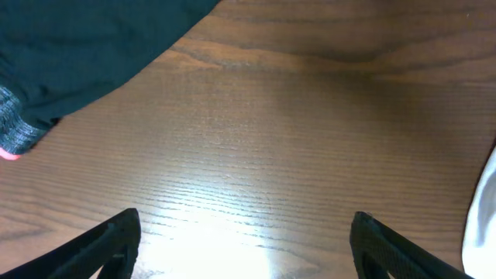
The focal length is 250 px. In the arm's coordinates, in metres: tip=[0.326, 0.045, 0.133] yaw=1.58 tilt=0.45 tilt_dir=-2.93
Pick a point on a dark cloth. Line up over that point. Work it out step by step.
Dark cloth: at (78, 45)
Where the gripper would land: (261, 177)
Error right in the picture: about -0.187 m
Error up in the picture: about 0.131 m
Picture right, in the arm's axes = (cos(yaw), sin(yaw)) = (cos(1.58), sin(1.58)) = (-0.009, 1.000)
Picture up, in the arm's axes = (-sin(yaw), cos(yaw)) = (-1.000, -0.009)
Move = error right * picture right + error up * picture up = -0.187 * (-0.009, 1.000) + 0.131 * (-1.000, -0.009) = (-0.129, -0.188) m
Target = tip + move = (0.326, 0.045) + (-0.129, -0.188) = (0.197, -0.143) m
Distance to move = sqrt((-0.129)^2 + (-0.188)^2) = 0.228 m
Already lined up (within 0.02 m)? 0.228 >= 0.02, so no
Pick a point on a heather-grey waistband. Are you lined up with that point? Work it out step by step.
Heather-grey waistband: at (21, 135)
Where the gripper would land: (261, 177)
Error right in the picture: about -0.233 m
Error up in the picture: about 0.038 m
Picture right, in the arm's axes = (cos(yaw), sin(yaw)) = (cos(1.58), sin(1.58)) = (-0.009, 1.000)
Picture up, in the arm's axes = (-sin(yaw), cos(yaw)) = (-1.000, -0.009)
Move = error right * picture right + error up * picture up = -0.233 * (-0.009, 1.000) + 0.038 * (-1.000, -0.009) = (-0.036, -0.233) m
Target = tip + move = (0.326, 0.045) + (-0.036, -0.233) = (0.290, -0.188) m
Distance to move = sqrt((-0.036)^2 + (-0.233)^2) = 0.236 m
Lined up (within 0.02 m)? 0.236 >= 0.02, so no
